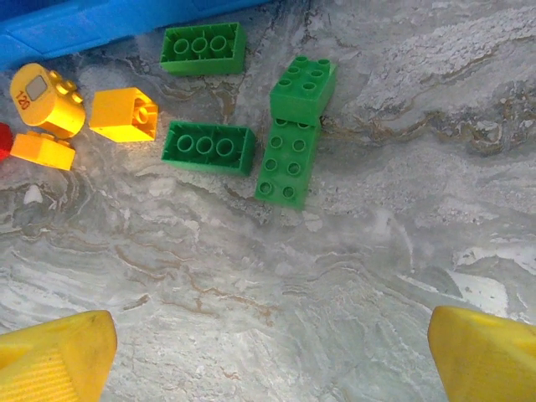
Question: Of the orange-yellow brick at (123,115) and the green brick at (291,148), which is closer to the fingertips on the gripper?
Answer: The green brick.

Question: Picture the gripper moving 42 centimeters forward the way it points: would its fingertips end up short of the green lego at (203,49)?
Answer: No.

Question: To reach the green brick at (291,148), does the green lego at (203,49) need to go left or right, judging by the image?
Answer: Right.

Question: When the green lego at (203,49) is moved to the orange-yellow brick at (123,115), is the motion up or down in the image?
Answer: Down.

